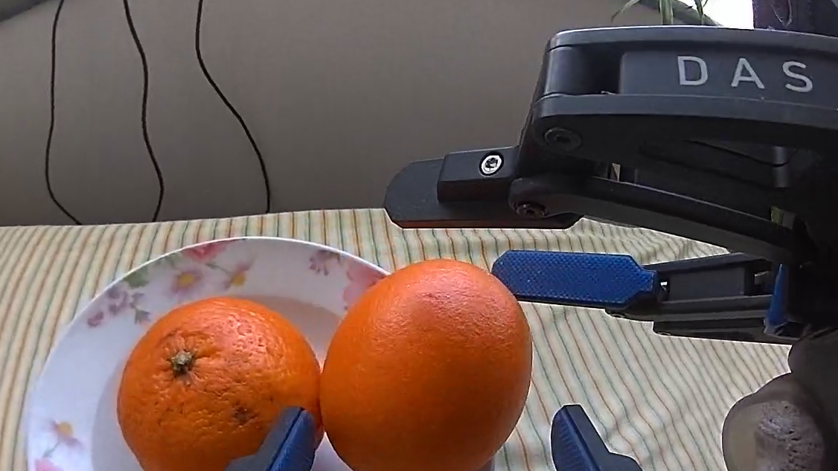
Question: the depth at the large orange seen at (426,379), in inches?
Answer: Its depth is about 4.6 in.

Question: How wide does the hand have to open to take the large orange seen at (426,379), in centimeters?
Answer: About 7.0 cm, judging by the image.

